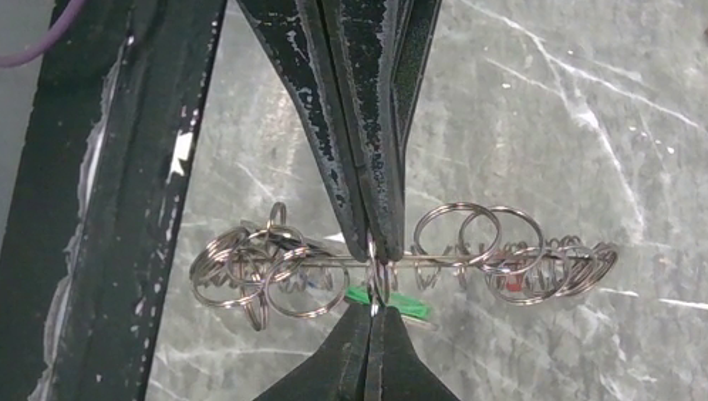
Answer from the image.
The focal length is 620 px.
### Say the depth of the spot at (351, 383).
The distance from the camera to the spot at (351, 383) comes out to 3.7 inches.

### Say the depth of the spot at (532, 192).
The distance from the camera to the spot at (532, 192) comes out to 16.3 inches.

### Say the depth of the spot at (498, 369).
The distance from the camera to the spot at (498, 369) comes out to 15.8 inches.

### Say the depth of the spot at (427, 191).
The distance from the camera to the spot at (427, 191) comes out to 16.6 inches.

